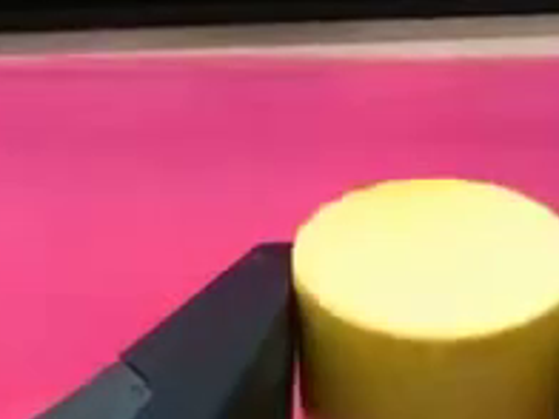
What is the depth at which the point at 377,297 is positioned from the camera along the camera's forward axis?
0.287ft

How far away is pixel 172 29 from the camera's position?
8.59 inches

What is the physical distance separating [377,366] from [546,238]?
0.022 meters

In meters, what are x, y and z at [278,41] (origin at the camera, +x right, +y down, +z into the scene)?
(0.000, -0.040, 0.216)

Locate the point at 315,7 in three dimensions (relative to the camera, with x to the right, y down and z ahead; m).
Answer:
(0.009, -0.048, 0.218)

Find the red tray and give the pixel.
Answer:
(349,180)

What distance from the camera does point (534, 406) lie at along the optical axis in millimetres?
90

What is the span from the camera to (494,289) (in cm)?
8.7

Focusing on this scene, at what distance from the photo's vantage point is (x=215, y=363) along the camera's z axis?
7.7 centimetres

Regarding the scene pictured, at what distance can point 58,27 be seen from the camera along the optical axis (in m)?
0.217

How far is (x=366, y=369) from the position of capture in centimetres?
8.8

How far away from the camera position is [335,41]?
0.709 ft
